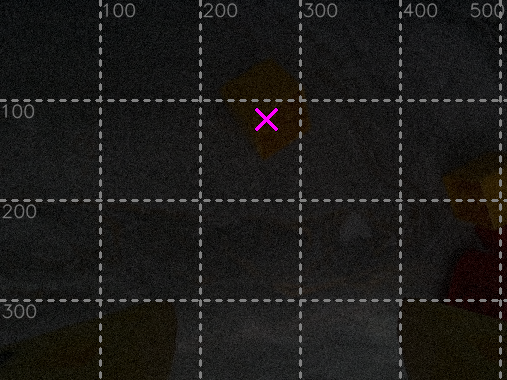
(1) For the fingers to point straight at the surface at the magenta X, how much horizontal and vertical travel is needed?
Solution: left 9 millimeters and up 32 millimeters
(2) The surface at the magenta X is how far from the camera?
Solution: roughly 163 millimeters
